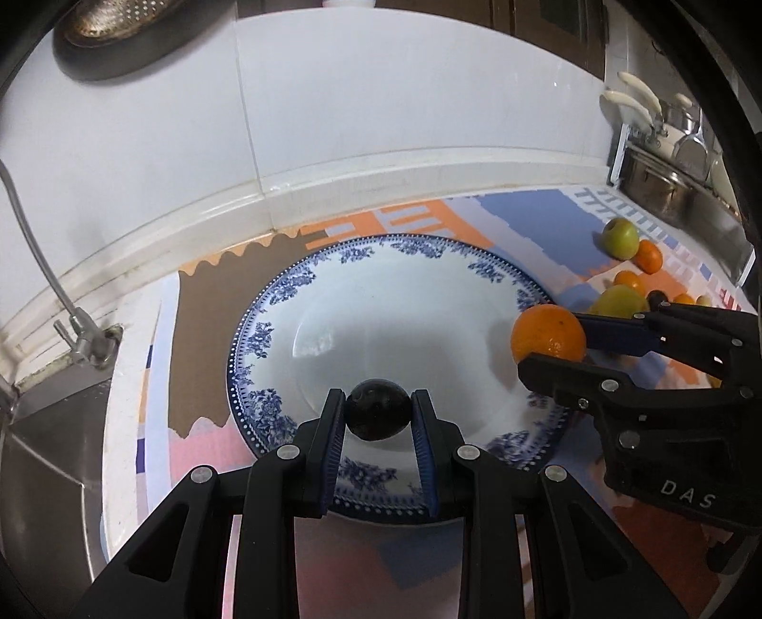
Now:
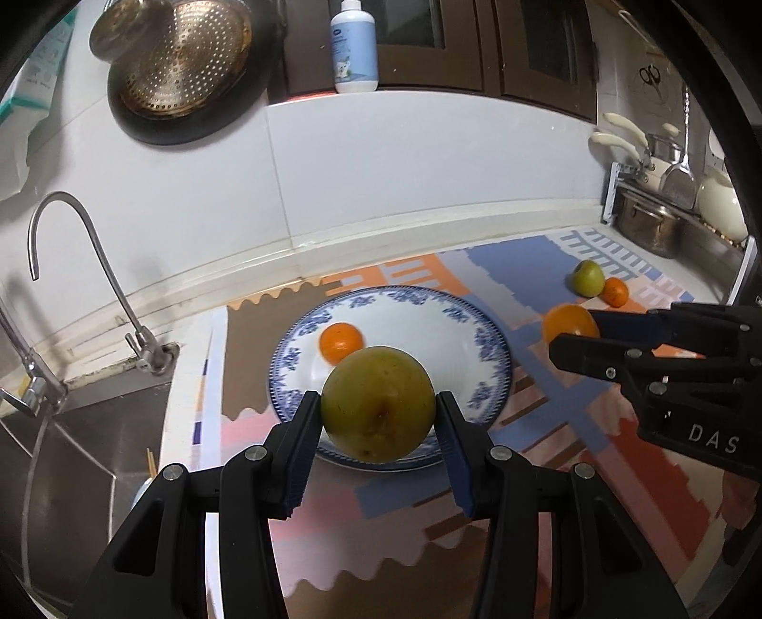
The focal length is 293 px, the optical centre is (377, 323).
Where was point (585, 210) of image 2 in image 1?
[593, 169]
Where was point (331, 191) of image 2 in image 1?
[313, 120]
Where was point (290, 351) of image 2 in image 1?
[258, 328]
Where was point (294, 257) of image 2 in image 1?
[264, 204]
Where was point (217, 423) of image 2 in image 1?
[164, 440]
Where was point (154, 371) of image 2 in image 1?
[96, 363]
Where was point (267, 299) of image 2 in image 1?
[229, 258]
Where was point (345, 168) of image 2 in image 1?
[332, 92]
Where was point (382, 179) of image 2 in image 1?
[377, 108]
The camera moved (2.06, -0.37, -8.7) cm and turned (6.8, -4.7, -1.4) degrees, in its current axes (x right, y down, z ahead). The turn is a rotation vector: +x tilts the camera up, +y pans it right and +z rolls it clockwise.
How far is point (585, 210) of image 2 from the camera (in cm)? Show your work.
Same point in image 1: (593, 169)
Lens distortion: too large to triangulate
Estimated depth ≈ 50.3 cm
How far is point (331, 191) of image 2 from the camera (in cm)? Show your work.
Same point in image 1: (313, 120)
Lens distortion: too large to triangulate
Estimated depth ≈ 35.4 cm
